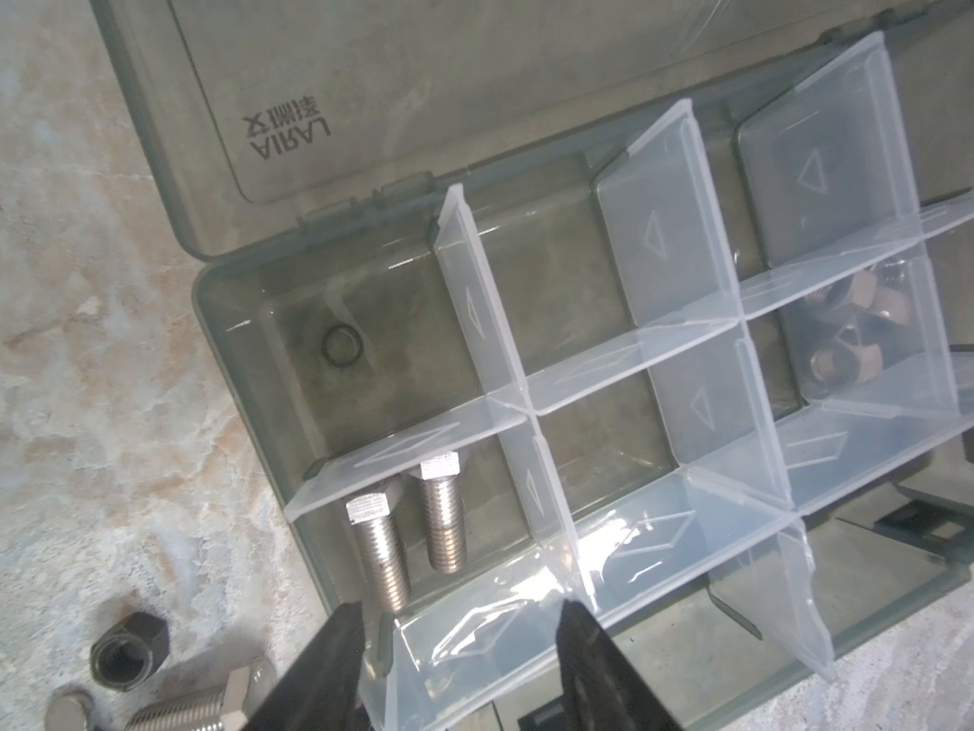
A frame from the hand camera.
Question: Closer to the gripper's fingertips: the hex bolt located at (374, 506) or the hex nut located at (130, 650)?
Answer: hex bolt

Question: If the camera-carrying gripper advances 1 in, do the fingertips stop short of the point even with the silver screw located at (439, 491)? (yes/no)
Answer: yes

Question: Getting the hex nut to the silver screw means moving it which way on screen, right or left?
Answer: right

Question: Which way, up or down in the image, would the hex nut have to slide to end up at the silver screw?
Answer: up

